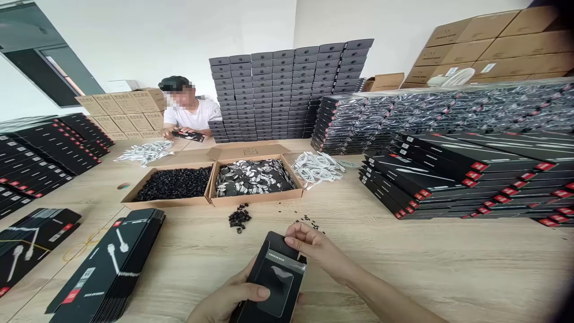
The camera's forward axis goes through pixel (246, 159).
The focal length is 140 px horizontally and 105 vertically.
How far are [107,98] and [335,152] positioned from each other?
302.7 cm

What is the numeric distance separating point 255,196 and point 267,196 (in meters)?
0.041

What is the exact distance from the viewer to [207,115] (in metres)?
1.185

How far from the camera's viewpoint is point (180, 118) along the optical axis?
120.0 cm

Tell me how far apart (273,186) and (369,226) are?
296 millimetres

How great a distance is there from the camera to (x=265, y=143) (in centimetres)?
91.0

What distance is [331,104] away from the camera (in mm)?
589

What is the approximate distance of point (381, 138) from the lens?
647 millimetres

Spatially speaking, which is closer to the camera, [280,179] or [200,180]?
[280,179]

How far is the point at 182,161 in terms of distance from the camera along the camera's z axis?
2.466 feet

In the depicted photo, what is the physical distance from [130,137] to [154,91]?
59.29 inches

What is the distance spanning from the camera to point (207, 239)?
15.86 inches

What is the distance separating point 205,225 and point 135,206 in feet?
0.872

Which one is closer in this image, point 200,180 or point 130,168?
point 200,180

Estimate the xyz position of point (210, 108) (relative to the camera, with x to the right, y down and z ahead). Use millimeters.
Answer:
(-295, -544, 1158)

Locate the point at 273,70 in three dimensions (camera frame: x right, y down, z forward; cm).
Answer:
(12.1, -55.6, 67.4)

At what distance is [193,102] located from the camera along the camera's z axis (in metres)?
1.019

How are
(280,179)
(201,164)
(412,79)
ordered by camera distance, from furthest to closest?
(412,79) → (201,164) → (280,179)

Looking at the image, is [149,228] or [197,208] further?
[197,208]

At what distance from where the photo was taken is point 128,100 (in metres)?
2.124

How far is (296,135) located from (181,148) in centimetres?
78.1

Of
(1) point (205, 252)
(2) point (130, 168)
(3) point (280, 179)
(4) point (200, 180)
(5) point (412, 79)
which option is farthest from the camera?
(5) point (412, 79)

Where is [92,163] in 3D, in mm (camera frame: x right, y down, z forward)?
(-979, 39, 902)
